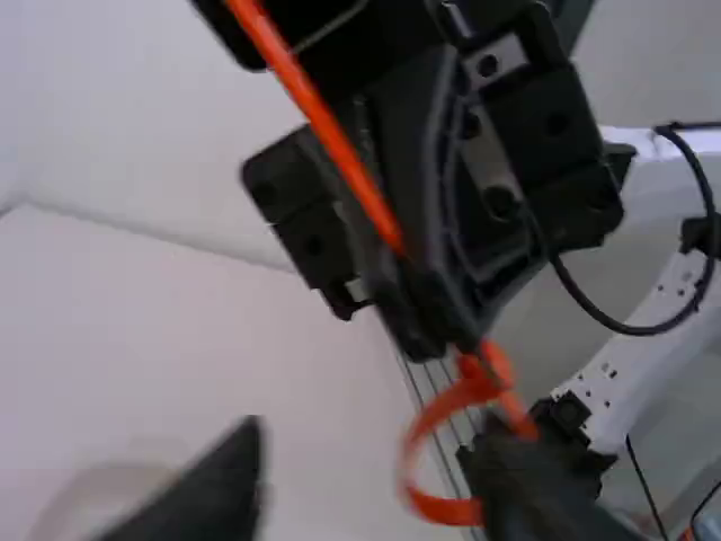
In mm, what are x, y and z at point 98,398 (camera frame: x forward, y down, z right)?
(485, 138, -303)

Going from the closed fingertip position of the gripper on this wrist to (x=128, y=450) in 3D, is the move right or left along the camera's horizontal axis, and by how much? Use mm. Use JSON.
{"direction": "left", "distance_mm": 247}

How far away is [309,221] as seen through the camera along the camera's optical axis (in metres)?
0.14

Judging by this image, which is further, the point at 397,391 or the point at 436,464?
the point at 397,391

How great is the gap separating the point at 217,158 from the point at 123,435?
508 millimetres

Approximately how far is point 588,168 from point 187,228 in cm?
83.2

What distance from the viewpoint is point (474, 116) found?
0.391ft

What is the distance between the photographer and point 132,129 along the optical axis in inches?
29.28

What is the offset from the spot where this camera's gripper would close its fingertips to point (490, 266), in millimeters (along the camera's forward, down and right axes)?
(12, -36, 29)

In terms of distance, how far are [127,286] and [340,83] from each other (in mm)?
675

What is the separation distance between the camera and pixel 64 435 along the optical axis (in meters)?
0.43

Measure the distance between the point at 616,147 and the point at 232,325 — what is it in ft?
1.95

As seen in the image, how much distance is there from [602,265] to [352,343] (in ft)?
1.86

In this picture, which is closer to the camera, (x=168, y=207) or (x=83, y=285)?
(x=83, y=285)

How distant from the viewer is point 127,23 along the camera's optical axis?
0.67 metres

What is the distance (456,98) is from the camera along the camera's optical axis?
107 mm

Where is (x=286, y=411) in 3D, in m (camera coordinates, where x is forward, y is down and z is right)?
(0.574, 0.179, -0.109)

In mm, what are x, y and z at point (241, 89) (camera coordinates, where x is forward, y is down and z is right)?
(747, -316, -220)

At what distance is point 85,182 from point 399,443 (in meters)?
0.70

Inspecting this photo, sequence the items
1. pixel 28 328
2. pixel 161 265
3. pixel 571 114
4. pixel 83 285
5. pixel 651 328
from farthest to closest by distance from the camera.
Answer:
pixel 161 265
pixel 83 285
pixel 28 328
pixel 651 328
pixel 571 114

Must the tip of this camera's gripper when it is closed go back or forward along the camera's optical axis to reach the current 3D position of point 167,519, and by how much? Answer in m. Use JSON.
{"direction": "back", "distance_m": 0.039}

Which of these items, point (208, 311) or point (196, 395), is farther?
point (208, 311)

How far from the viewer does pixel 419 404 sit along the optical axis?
2.200 feet

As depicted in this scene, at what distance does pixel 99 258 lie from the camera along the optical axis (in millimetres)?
722

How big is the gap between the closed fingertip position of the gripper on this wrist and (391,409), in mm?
583

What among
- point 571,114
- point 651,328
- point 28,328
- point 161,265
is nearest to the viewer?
point 571,114

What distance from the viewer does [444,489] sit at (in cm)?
55.1
